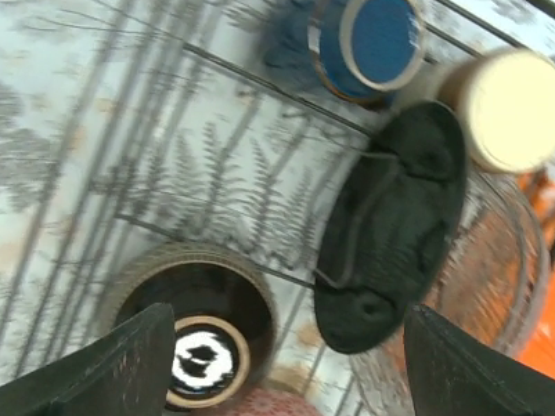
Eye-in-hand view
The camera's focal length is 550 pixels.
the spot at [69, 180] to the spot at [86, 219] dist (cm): 2.6
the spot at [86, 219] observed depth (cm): 35.2
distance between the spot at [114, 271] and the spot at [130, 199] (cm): 4.9
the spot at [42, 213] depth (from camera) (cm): 34.6
